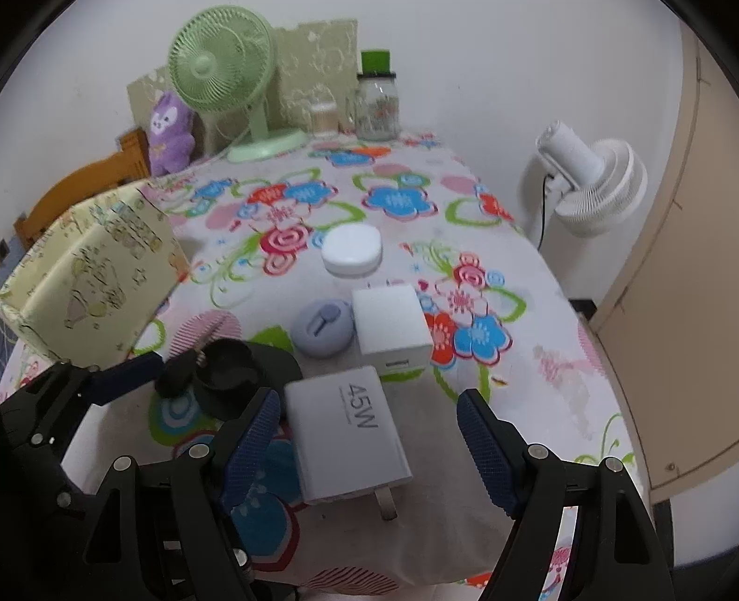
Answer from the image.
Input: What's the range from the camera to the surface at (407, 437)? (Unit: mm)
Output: 132 mm
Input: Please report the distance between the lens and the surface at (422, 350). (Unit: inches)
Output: 5.8 in
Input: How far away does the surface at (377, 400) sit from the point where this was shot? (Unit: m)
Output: 0.120 m
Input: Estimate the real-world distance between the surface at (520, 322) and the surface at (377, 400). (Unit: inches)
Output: 4.8 in
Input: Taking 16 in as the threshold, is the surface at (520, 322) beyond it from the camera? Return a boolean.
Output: false
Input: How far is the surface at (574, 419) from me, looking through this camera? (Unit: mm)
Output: 128 mm
